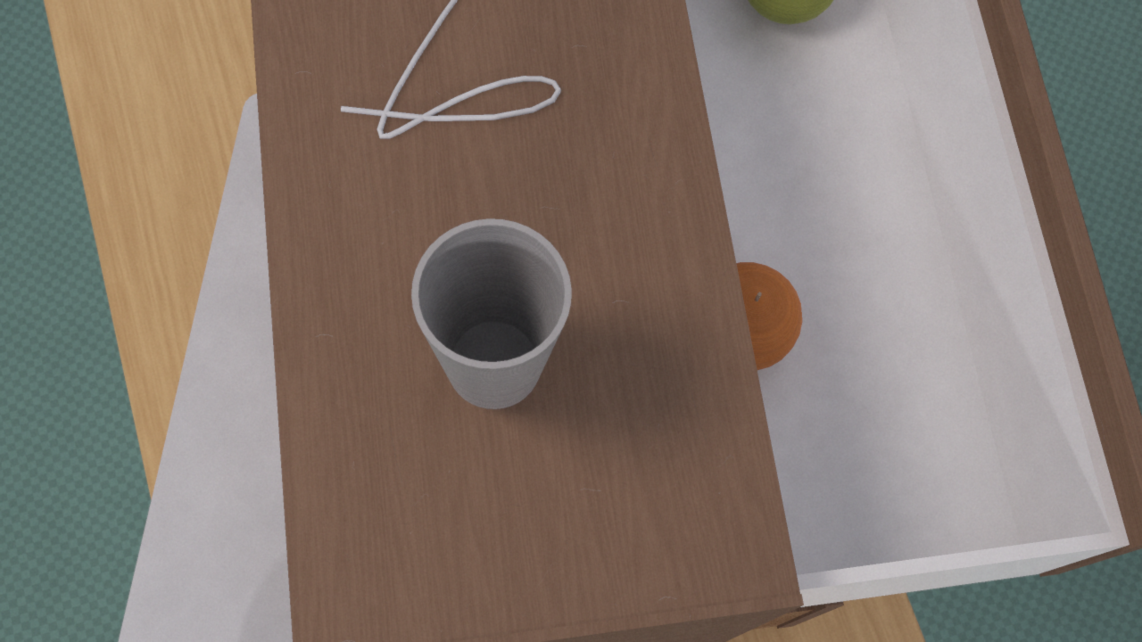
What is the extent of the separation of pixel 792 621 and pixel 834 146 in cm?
33.8

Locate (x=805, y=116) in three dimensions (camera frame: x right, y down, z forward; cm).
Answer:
(16.8, -14.6, 88.6)

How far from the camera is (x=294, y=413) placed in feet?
2.092

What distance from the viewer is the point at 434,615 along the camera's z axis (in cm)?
60.8

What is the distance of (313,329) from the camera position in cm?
65.3

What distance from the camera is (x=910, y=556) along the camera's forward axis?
2.581ft

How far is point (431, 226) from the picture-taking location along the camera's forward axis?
67.5 cm

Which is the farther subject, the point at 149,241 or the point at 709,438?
the point at 149,241

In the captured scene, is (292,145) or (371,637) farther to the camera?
(292,145)

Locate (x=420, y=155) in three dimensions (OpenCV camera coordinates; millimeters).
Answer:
(-84, -92, 689)

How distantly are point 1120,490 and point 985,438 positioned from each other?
141mm

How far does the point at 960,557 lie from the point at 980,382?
0.627 ft

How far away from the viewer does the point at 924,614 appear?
1.849m

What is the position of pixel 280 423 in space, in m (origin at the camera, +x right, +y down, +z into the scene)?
(-0.149, 0.052, 0.636)

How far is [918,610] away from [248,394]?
4.031 ft

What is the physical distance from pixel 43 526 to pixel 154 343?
998 mm

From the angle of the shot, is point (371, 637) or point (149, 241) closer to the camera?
point (371, 637)

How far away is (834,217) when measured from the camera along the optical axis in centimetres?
86.1

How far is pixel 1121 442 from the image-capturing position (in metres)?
0.670

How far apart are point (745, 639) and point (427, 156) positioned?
46.0 centimetres

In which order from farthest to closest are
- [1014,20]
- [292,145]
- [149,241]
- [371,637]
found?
[149,241], [1014,20], [292,145], [371,637]

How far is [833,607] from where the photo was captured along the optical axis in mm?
793

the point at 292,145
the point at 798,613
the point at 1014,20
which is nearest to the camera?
the point at 292,145
